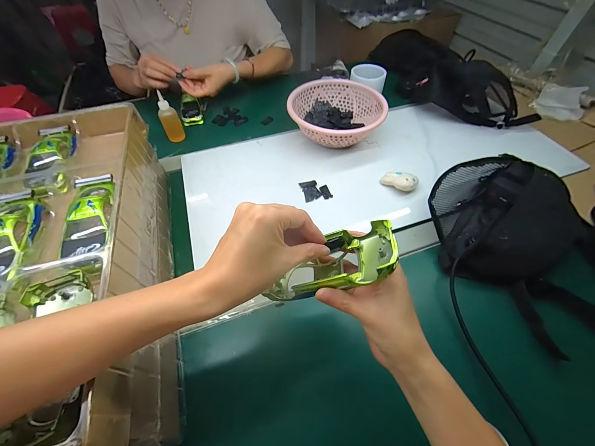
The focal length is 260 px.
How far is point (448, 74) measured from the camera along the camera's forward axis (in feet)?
1.90

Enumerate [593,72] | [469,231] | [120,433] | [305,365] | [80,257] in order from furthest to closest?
[593,72]
[469,231]
[305,365]
[80,257]
[120,433]

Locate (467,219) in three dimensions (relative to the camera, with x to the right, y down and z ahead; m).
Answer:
(0.295, -0.006, 0.446)

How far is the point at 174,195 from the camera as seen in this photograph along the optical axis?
50.9cm

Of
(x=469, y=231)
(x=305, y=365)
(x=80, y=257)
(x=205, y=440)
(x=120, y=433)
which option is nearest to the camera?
(x=120, y=433)

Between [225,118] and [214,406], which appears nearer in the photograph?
[214,406]

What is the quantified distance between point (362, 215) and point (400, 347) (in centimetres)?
27.7

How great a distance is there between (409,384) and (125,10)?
925mm

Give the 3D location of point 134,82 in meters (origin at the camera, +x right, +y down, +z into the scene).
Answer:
(-0.415, -0.356, 0.654)

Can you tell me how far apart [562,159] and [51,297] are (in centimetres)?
84.9

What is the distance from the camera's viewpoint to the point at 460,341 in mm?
339

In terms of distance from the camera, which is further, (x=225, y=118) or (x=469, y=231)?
(x=225, y=118)

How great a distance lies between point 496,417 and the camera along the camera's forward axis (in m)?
0.29

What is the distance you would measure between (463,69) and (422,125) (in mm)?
131

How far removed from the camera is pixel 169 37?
0.66m

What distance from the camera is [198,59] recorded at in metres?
0.69

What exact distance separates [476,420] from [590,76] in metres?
1.00

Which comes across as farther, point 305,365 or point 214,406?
point 305,365

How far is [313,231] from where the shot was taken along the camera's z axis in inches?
8.88

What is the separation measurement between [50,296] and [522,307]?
0.55m

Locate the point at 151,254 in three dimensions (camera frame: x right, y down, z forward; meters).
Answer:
(-0.191, 0.042, 0.337)

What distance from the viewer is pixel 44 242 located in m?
0.30

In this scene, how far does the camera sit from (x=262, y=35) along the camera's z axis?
0.71 meters
